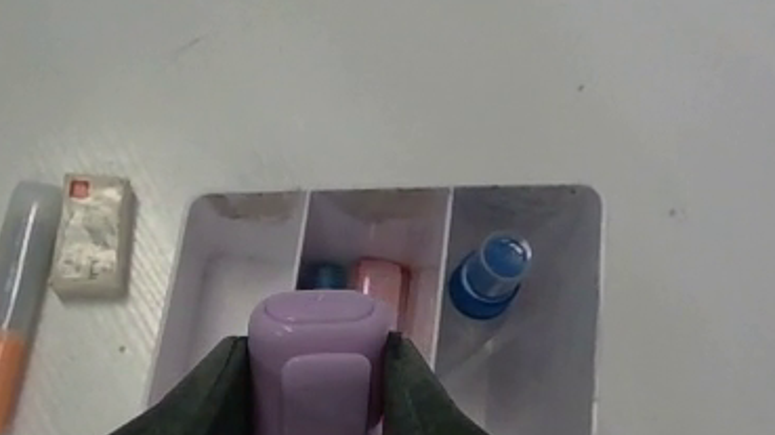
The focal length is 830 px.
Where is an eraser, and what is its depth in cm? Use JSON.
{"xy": [93, 223], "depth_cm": 37.5}
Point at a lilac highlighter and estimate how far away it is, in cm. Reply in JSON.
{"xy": [318, 341], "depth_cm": 13.6}
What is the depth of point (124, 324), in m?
0.378
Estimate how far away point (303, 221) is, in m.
0.303
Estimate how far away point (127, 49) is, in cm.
42.2
